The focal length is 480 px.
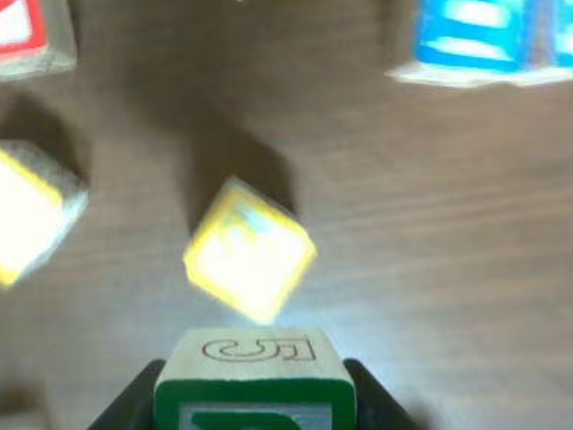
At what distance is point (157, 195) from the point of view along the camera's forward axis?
0.170m

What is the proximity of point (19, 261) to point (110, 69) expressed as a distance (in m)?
0.072

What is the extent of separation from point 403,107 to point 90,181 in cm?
11.6

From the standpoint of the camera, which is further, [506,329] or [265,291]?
[506,329]

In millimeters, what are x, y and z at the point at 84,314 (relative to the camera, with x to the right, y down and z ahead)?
(-77, 38, 174)

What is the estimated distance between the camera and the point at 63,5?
152 mm

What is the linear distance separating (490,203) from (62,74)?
16.3 centimetres

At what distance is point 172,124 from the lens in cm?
16.7

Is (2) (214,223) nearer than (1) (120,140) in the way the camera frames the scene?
Yes

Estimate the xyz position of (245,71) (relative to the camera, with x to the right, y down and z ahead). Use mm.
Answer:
(-15, -51, 168)

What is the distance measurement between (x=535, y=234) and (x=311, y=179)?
0.294 feet

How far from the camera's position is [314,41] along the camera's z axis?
0.169m

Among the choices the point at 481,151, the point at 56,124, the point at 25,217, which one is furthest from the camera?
the point at 481,151

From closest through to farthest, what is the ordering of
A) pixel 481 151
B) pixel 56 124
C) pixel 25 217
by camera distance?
pixel 25 217 → pixel 56 124 → pixel 481 151

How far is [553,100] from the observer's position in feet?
0.600

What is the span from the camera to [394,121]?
17.7 cm

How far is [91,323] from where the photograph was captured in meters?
0.175

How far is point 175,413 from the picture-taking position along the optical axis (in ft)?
0.222

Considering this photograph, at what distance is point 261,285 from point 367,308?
5.6cm

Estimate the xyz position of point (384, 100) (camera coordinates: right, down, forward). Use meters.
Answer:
(0.035, -0.041, 0.175)

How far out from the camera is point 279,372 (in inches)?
2.87

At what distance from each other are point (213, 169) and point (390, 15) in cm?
8.3
